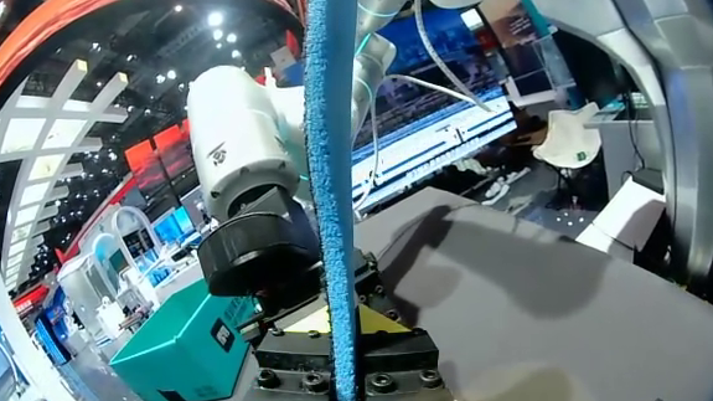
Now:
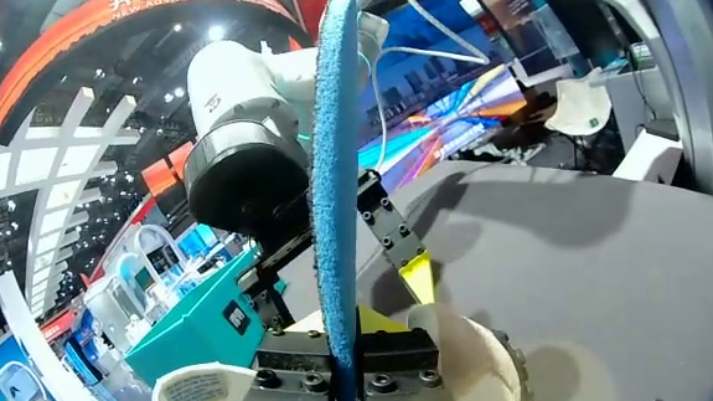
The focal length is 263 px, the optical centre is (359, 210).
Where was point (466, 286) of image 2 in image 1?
[442, 336]
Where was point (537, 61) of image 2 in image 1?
[531, 82]
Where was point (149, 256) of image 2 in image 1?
[125, 238]
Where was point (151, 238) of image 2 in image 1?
[129, 221]
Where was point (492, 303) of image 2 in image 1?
[463, 357]
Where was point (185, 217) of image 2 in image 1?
[163, 200]
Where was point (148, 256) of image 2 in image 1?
[124, 238]
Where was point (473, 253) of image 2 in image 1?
[450, 303]
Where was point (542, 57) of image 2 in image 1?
[537, 79]
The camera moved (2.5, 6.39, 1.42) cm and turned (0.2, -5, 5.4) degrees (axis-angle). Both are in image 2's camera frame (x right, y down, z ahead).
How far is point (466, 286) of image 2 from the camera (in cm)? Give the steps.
Match in image 1: (442, 336)
Lens distortion: too large to triangulate
Estimated depth ~ 27.1 cm
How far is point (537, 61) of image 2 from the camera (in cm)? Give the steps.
Match in image 1: (531, 82)
Lens distortion: too large to triangulate
Estimated depth ~ 326.6 cm
